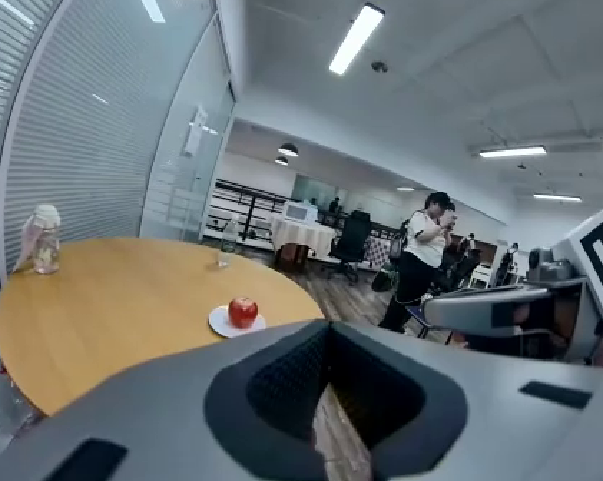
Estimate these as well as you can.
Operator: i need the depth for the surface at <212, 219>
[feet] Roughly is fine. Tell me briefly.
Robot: Looks like 12 feet.
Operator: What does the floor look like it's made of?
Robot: It looks like wood or wood-effect planks.
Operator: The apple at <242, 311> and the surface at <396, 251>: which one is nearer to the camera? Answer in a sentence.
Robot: The apple at <242, 311> is closer to the camera.
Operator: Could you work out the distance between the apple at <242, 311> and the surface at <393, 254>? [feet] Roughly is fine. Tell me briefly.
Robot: ~6 feet
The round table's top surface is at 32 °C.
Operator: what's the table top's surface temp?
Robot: 32 °C
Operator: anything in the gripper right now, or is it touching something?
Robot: Nothing, it's empty
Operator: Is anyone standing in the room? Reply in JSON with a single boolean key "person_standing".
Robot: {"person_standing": true}
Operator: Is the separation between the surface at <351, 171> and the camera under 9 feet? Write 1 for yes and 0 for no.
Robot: 0
